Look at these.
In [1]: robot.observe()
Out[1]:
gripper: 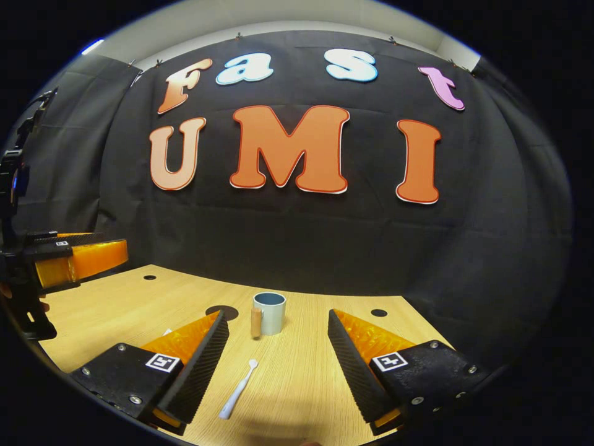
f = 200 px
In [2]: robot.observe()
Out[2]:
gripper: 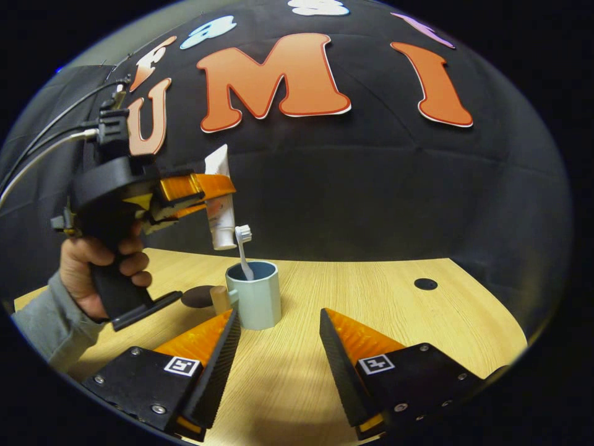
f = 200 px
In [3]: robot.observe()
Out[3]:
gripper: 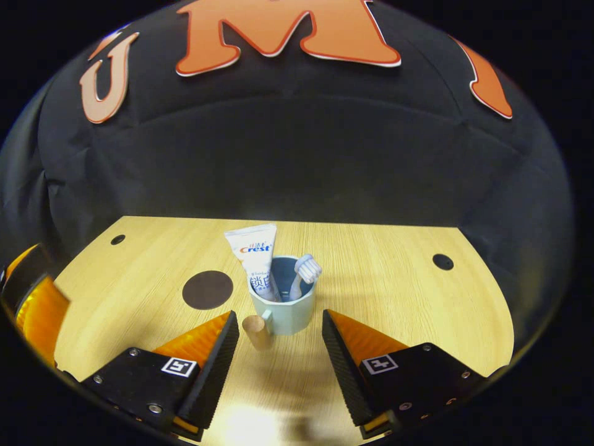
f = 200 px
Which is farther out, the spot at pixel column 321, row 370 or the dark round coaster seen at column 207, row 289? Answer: dark round coaster seen at column 207, row 289
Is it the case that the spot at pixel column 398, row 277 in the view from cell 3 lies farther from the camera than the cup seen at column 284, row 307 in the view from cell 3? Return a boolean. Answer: True
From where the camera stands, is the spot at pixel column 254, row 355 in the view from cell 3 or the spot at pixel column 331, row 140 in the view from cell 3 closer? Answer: spot at pixel column 254, row 355 in the view from cell 3
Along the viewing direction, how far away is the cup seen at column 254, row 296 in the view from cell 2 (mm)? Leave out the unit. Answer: 238
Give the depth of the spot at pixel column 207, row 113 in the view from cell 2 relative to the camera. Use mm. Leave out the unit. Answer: 385
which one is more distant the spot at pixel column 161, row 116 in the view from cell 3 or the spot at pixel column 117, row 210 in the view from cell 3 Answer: spot at pixel column 117, row 210 in the view from cell 3
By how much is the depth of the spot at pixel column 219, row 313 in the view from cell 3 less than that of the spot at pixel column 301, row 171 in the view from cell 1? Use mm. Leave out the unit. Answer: 318
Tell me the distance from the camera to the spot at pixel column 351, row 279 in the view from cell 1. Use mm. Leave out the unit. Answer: 631
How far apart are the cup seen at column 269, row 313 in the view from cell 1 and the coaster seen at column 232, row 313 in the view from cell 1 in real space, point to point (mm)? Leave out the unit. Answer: 139
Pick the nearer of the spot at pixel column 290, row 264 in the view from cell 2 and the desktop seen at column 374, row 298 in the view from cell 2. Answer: desktop seen at column 374, row 298 in the view from cell 2
